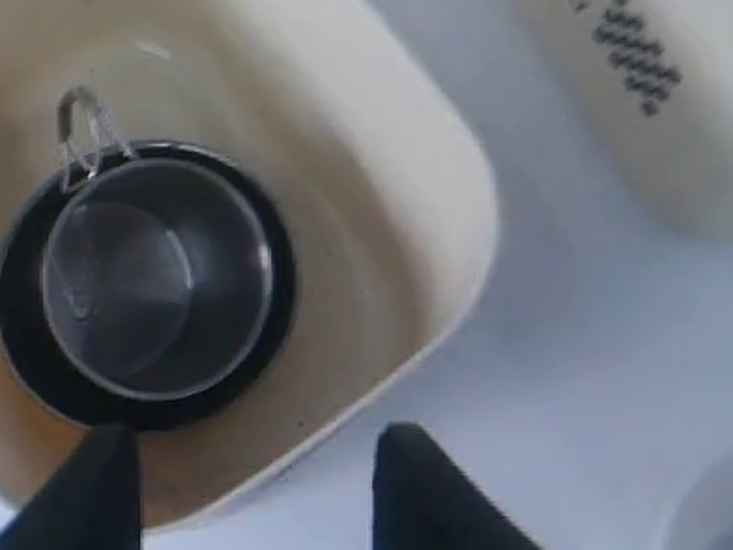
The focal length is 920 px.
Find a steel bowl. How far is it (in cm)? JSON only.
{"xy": [25, 352], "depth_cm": 37.7}
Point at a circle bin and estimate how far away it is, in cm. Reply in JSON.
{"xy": [444, 195], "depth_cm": 31.8}
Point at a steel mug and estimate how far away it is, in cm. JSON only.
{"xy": [156, 277], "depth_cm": 42.5}
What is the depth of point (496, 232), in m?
0.280
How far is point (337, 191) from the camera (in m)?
0.418
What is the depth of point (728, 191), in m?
0.371
